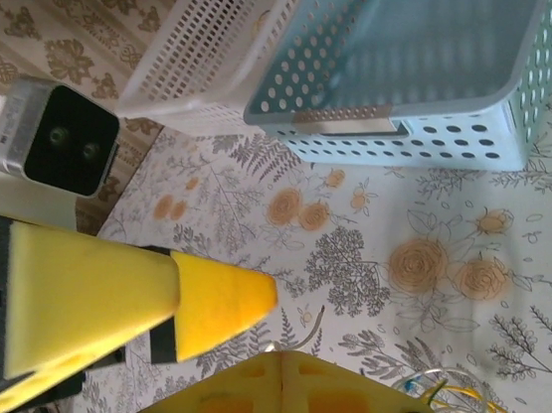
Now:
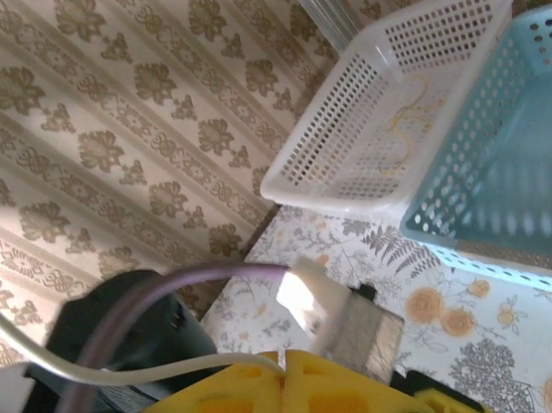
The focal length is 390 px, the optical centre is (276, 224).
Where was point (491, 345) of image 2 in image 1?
[344, 232]
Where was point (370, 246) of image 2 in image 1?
[237, 160]
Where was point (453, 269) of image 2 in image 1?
[312, 165]
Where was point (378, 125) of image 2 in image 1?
[249, 38]
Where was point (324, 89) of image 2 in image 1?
out of view
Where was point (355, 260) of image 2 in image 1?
[222, 176]
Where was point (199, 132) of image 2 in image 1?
[47, 55]
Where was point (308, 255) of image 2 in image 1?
[179, 181]
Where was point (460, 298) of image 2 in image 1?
[317, 192]
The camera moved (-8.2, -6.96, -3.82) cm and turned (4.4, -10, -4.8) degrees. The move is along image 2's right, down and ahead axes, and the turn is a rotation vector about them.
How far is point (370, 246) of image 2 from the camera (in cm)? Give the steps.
In image 1: (237, 160)
Lens distortion: small
Corrected for the turn = (237, 160) rotated by (-4.4, 10, 4.8) degrees = (309, 190)
Shift in x = 309 - 370 = -61 px
Pixels from centre = 309 - 276 = 33 px
Depth = (focal length * move right - pixels from centre * move ahead) / shift = (390 * (-8.2) - 33 * (-3.82)) / (-61) = (-3198 - (-126.06)) / (-61) = -3071.94 / (-61) = 50.4 cm
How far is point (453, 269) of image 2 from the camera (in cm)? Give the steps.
In image 1: (312, 165)
Lens distortion: small
Corrected for the turn = (312, 165) rotated by (-4.4, 10, 4.8) degrees = (386, 200)
Shift in y = 200 - 269 = -69 px
Pixels from centre = 200 - 224 = -24 px
Depth = (focal length * move down - pixels from centre * move ahead) / shift = (390 * (-6.96) - (-24) * (-3.82)) / (-69) = (-2714.4 - 91.68) / (-69) = -2806.08 / (-69) = 40.7 cm
